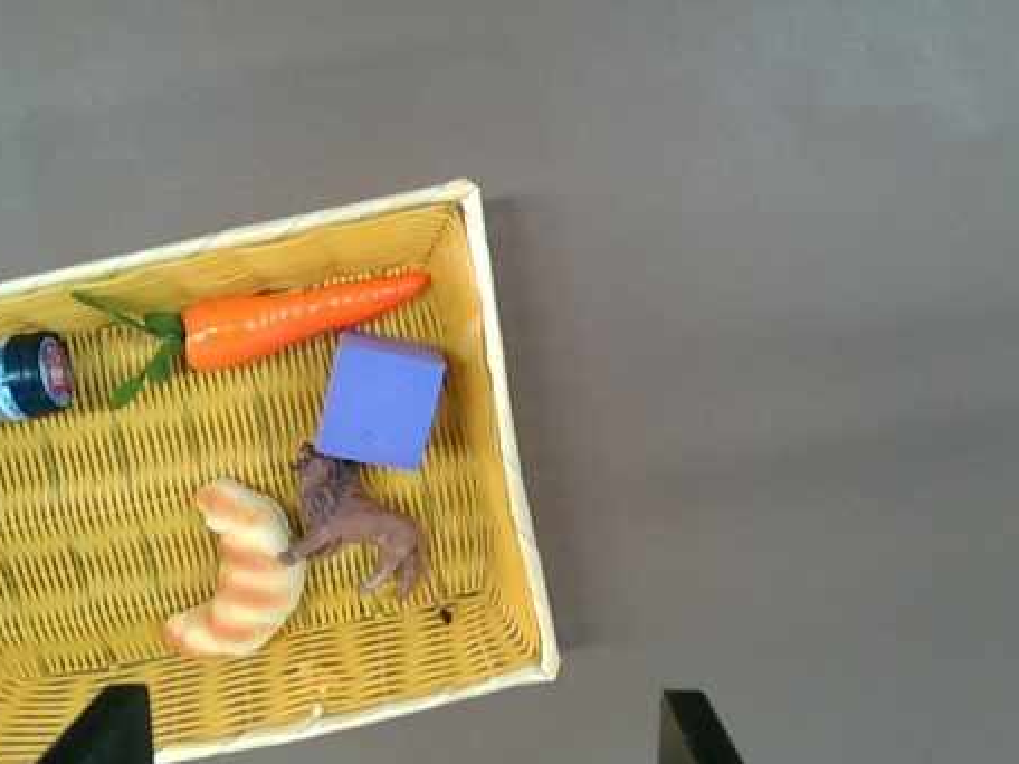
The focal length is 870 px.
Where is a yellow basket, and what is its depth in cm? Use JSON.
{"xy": [16, 559], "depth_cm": 54.1}
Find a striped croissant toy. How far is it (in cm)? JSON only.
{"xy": [260, 590], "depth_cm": 51.8}
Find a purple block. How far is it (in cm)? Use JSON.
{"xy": [385, 385], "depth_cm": 46.9}
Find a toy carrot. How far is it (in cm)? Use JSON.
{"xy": [222, 333], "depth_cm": 48.3}
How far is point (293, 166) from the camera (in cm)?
50.3
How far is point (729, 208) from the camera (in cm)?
52.1
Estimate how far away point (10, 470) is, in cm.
52.8
